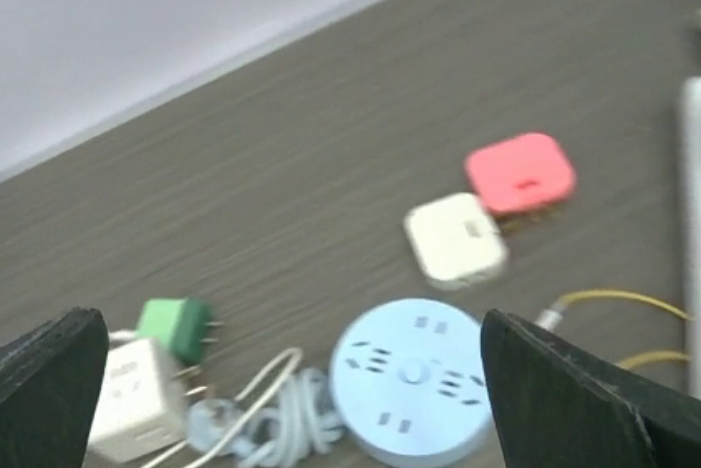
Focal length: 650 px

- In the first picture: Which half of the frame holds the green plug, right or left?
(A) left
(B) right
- (A) left
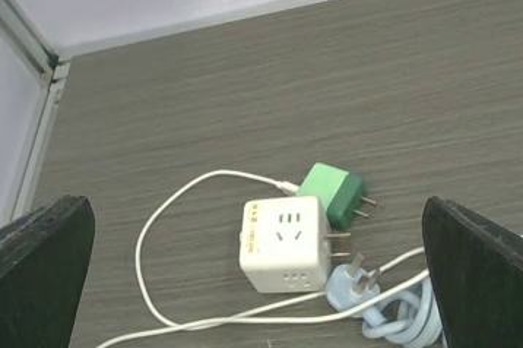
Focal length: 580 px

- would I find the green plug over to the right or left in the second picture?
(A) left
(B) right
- (B) right
